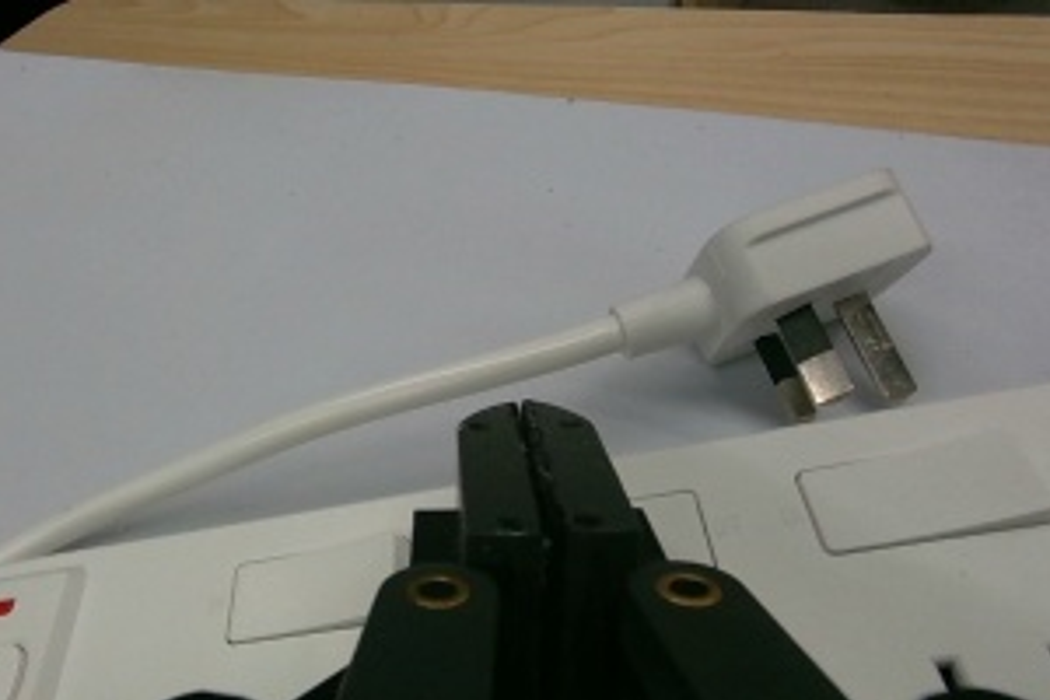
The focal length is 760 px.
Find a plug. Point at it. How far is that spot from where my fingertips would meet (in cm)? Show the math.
Where the fingertips would meet: pixel (513, 463), depth: about 11.2 cm
Plug: pixel (792, 271), depth: about 12.6 cm
Forward = object depth - fingertip depth = 12.6 - 11.2 = 1.4 cm
Right of the fingertips: about 4.7 cm
Down from the fingertips: about -3.1 cm
Distance = sqrt(forward^2 + right^2 + down^2) = sqrt(1.4^2 + 4.7^2 + (-3.1)^2) = 5.8 cm
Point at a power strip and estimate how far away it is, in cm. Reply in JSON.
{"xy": [953, 533], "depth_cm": 10.0}
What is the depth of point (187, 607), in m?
0.121
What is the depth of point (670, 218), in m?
0.187
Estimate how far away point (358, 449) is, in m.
0.168
